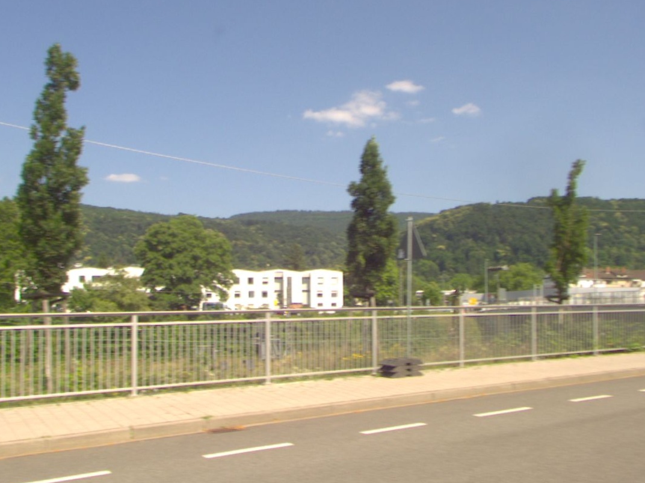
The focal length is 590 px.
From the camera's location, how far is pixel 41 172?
9933 mm

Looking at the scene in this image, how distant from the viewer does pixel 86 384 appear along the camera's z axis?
10541 millimetres

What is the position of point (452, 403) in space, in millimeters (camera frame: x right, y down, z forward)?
(2055, 2479, 9391)

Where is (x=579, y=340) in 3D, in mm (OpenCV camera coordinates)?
(6553, 2462, 15620)

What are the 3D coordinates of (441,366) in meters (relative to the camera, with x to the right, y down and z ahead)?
(2.63, 2.68, 13.22)

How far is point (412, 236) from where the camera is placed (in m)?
11.9

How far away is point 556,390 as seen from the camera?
11.0 meters

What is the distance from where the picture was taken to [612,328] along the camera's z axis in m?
16.5

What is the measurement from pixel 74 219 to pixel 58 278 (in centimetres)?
105

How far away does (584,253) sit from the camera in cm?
1774

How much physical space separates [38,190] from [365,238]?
7.23 metres

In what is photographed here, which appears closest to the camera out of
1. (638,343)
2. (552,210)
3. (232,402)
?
(232,402)

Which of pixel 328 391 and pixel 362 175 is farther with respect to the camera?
pixel 362 175

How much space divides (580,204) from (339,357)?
896 centimetres

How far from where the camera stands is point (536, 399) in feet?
31.9

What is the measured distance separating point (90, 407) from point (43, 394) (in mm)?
807

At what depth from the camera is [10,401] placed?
331 inches

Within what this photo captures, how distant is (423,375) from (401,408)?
2565mm

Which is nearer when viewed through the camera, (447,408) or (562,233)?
(447,408)

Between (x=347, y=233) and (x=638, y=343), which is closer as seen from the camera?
(x=347, y=233)

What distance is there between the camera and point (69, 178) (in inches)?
396

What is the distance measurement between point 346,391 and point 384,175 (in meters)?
6.09

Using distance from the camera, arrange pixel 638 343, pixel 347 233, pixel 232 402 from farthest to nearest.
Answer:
1. pixel 638 343
2. pixel 347 233
3. pixel 232 402
